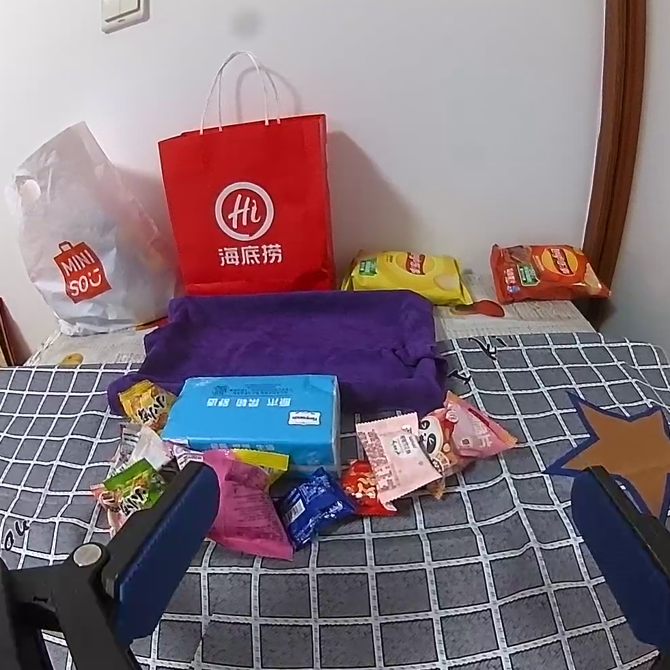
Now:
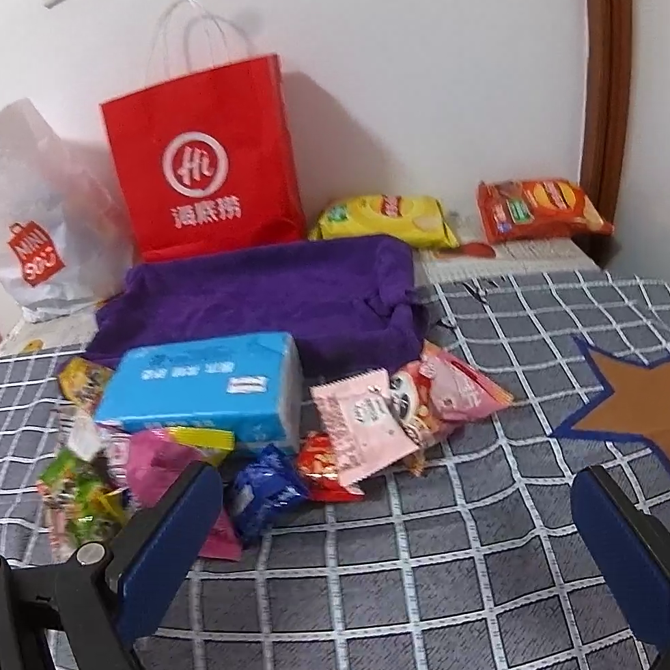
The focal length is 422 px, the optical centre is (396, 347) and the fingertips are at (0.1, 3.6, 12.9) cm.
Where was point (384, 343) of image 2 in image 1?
[412, 390]
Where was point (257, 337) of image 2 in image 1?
[309, 378]
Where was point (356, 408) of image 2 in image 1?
[393, 442]
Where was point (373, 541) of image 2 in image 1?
[403, 547]
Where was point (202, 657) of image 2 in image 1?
[258, 639]
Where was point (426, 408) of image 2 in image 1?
[448, 446]
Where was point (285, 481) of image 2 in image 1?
[334, 498]
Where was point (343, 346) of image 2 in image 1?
[377, 390]
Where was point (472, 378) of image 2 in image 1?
[485, 423]
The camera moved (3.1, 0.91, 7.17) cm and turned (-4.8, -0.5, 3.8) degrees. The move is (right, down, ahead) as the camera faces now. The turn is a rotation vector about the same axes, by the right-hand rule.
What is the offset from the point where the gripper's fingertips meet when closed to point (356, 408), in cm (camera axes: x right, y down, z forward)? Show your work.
In image 1: (393, 442)
Lens distortion: small
Without the rotation = (393, 442) rotated by (4.8, 0.5, -3.8) degrees = (402, 405)
Parallax in x = 402 - 356 = 46 px
Pixels from centre = 402 - 396 = 6 px
Depth = (focal length · move right - pixels from centre · move ahead) / parallax = (422 · 3.1 - 6 · 7.17) / 46 = (1308.2 - 43.02) / 46 = 1265.18 / 46 = 27.5 cm
Right of the camera = (x - centre x) · depth / focal length = (356 - 396) · 27.5 / 422 = -2.6 cm
Down from the camera = (y - centre y) · depth / focal length = (408 - 347) · 27.5 / 422 = 4.0 cm
Offset = (right, down, depth) - fingertips = (-2.6, 4.0, 27.5) - (0.1, 3.6, 12.9) = (-2.7, 0.4, 14.6) cm
Would closing now pinch that exact spot? no
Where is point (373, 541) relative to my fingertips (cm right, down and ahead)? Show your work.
In image 1: (403, 547)
Lens distortion: too large to triangulate
Estimated depth ≈ 23.5 cm
Right of the camera ≈ -1.4 cm
Down from the camera ≈ 11.7 cm
Offset = (right, down, depth) - fingertips = (-1.4, 11.7, 23.5) - (0.1, 3.6, 12.9) = (-1.5, 8.1, 10.6) cm
Would closing now pinch that exact spot? no
